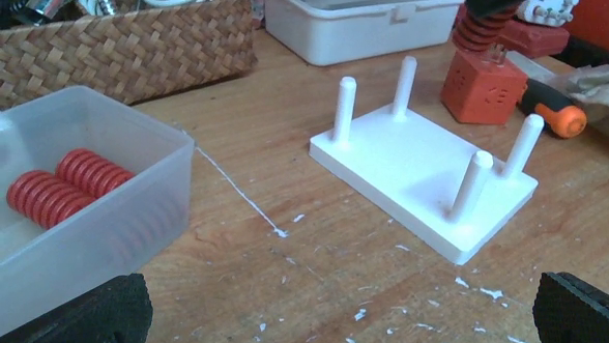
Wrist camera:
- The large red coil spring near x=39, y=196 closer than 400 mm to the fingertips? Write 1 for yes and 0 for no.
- 1
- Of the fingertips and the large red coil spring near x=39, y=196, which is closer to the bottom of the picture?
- The fingertips
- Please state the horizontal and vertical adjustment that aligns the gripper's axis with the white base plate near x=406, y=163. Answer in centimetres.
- Right 5.3 cm and down 8.2 cm
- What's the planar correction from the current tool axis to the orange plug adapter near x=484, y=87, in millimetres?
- Right 142 mm and down 44 mm
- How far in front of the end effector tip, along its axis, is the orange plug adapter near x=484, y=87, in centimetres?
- 32.2 cm
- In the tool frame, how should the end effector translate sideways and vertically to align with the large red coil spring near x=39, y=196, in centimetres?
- Left 18.5 cm and down 5.8 cm
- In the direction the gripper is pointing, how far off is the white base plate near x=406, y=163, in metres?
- 0.229 m
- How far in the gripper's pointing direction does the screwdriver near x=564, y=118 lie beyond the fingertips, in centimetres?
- 31.2 cm
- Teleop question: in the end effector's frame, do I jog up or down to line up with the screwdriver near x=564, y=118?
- Down
